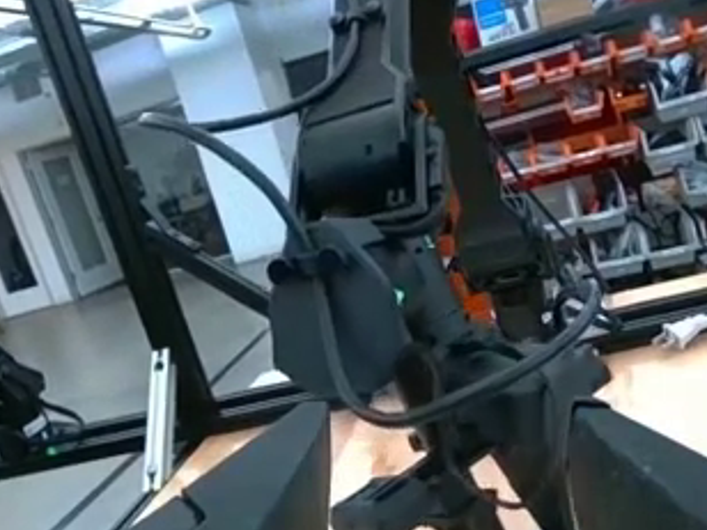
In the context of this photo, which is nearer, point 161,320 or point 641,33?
point 161,320

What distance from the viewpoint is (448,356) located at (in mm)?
370

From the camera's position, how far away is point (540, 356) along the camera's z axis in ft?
1.110

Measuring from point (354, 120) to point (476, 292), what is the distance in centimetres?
36.5

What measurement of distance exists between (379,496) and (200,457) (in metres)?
0.444

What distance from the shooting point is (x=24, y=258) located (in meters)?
5.282

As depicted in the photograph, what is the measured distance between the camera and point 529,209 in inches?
27.81

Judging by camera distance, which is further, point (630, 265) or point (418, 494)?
point (630, 265)

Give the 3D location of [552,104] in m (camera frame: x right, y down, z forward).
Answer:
(0.595, -0.477, 2.225)

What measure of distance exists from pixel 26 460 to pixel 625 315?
68.7 centimetres

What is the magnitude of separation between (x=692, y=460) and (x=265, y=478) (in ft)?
0.154

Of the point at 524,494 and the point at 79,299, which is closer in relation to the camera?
the point at 524,494

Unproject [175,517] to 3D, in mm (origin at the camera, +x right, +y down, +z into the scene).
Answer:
(-17, 24, 68)

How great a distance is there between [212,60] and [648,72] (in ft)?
12.259

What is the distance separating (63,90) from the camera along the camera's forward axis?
73.9cm

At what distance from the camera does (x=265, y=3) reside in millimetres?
5238

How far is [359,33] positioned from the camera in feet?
1.415

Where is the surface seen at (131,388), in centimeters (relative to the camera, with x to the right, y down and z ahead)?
(-103.0, 58.1, 345.8)

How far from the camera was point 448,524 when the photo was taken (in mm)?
373

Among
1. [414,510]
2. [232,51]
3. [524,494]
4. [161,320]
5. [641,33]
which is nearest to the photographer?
[414,510]

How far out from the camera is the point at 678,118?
6.933ft

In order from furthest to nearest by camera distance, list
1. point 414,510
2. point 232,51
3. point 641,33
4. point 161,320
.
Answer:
point 232,51, point 641,33, point 161,320, point 414,510

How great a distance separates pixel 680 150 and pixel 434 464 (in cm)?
205.2
